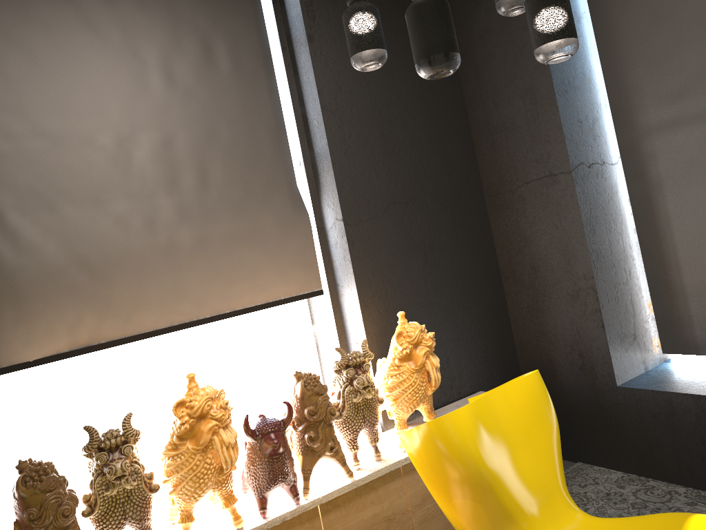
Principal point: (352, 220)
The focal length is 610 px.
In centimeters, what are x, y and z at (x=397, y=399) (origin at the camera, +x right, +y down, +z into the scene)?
(21, 85, 291)

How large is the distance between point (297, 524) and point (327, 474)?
1.01 ft

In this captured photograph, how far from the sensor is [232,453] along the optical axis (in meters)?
2.35

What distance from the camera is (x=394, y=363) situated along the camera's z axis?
2903 millimetres

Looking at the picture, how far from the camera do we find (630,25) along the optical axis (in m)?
3.44

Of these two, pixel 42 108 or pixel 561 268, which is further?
pixel 561 268

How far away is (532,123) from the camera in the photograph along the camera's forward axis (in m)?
3.56

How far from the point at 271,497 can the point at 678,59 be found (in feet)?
9.84

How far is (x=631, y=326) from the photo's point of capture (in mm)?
3491

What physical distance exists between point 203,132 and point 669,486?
3.04 meters

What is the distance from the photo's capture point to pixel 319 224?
3.51 m

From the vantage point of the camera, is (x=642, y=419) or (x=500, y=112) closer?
(x=642, y=419)

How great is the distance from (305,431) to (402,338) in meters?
0.63

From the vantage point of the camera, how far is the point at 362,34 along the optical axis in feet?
6.37

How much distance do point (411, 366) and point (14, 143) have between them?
81.3 inches

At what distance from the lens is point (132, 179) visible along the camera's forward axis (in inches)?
117

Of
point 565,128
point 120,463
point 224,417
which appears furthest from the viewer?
point 565,128

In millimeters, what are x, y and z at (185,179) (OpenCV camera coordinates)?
(-861, -210, 3127)

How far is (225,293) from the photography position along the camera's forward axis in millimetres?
3158

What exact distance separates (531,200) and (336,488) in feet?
6.52

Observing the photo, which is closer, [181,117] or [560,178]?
[181,117]

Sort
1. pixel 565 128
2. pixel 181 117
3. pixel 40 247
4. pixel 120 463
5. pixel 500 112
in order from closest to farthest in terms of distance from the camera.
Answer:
pixel 120 463 → pixel 40 247 → pixel 181 117 → pixel 565 128 → pixel 500 112

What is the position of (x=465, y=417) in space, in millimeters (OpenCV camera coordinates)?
(409, 715, 2213)
